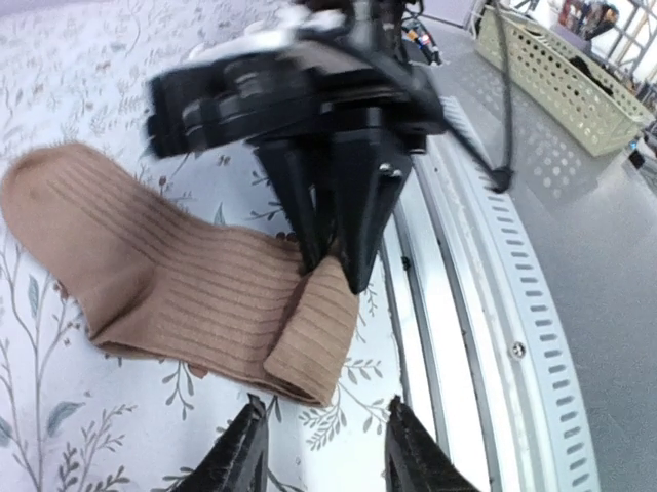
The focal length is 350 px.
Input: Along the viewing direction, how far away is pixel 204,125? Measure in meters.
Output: 0.079 m from the camera.
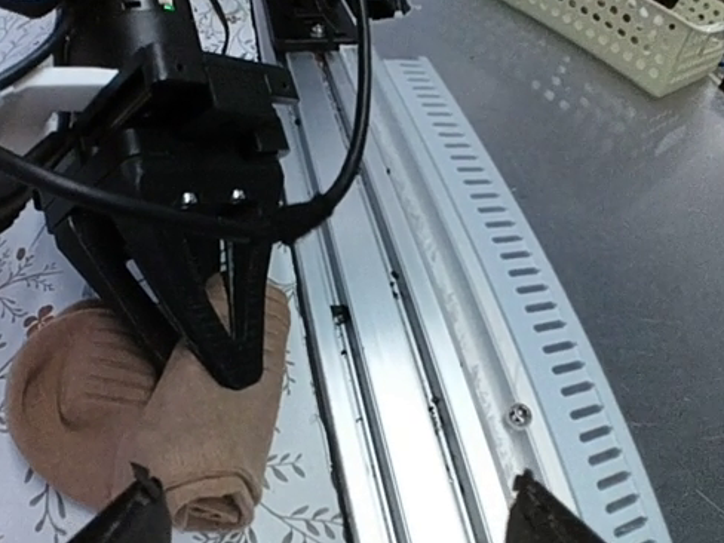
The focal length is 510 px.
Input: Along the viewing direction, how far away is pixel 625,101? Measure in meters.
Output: 0.382 m from the camera.
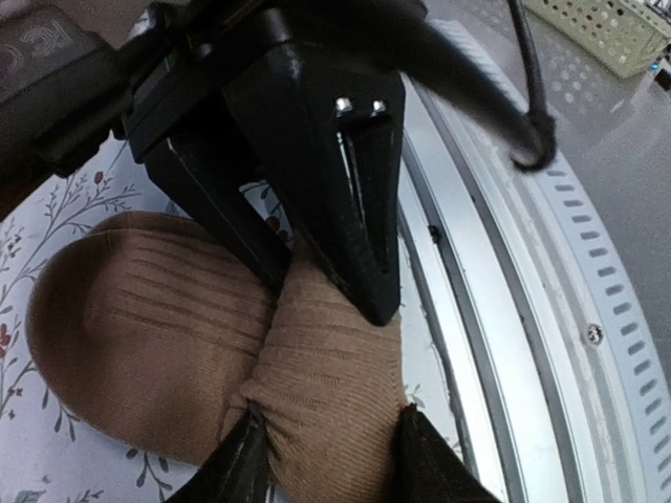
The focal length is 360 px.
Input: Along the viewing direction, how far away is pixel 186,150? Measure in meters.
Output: 0.090 m from the camera.
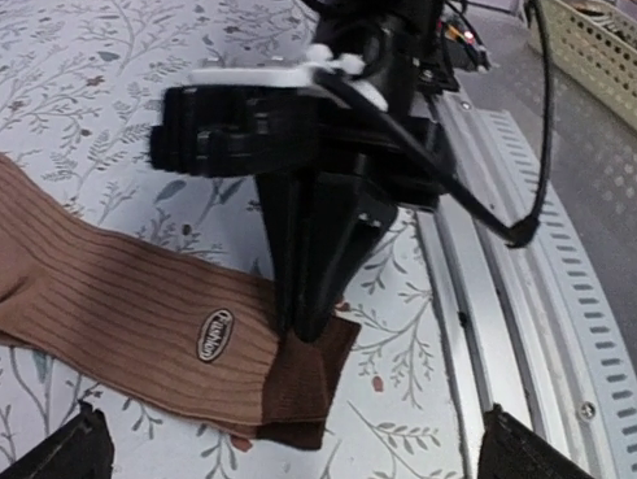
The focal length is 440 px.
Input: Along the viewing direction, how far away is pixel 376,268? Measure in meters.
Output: 0.250 m from the camera.
